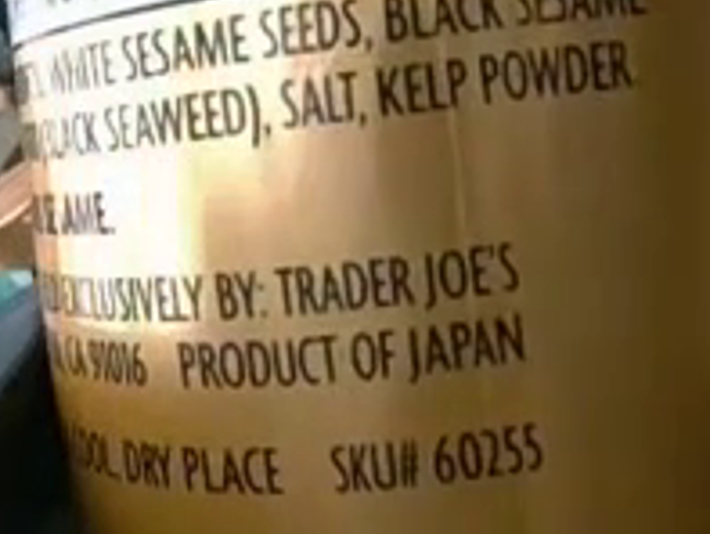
From this vantage point, how far off is pixel column 290, row 16, in inches? Approximately 2.7 in.
Camera-to-pixel column 178, row 261 range, in inches? Roughly 2.9 in from the viewpoint.
If I drew a straight line from pixel column 178, row 261 to pixel column 610, row 362, how long would it be, in inches? Approximately 1.1 in.
What's the straight distance from pixel column 232, row 203 over to pixel column 257, row 492, in inches? Approximately 0.7 in.
From where this photo was taken, how far away is pixel column 106, row 391, in inches? Around 3.1 in.
Give the depth of pixel column 257, row 492 relative to the camera. (in inches) I'd say 2.9 in.
Give me the range from the camera to pixel column 610, row 362. (in inches) Roughly 2.8 in.
